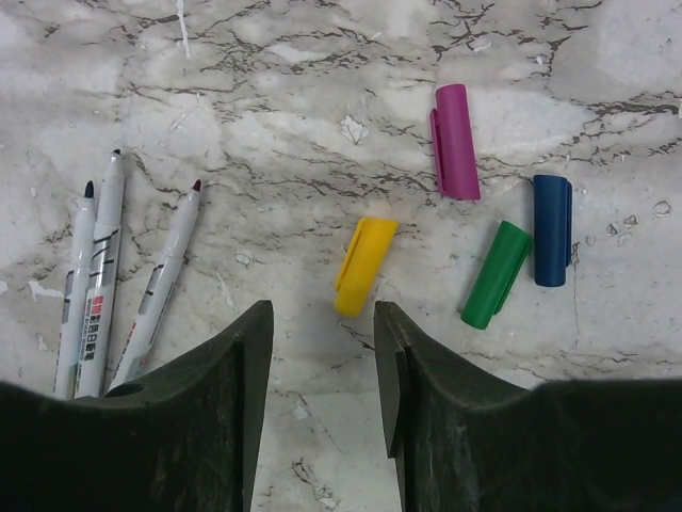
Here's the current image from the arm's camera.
Treating the picture as a map oriented with south at the top, which is further south: the magenta cap at (x=455, y=142) or the green cap at (x=496, y=273)? Return JSON.

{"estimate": "the magenta cap"}

If this photo were flipped left-to-right, would the green cap at (x=496, y=273) be to the left or right of the yellow cap at (x=362, y=268)? Return JSON.

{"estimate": "left"}

Which way should the camera pan to bring the magenta cap at (x=455, y=142) to the centre of the view, left or right? Return JSON.

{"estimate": "right"}

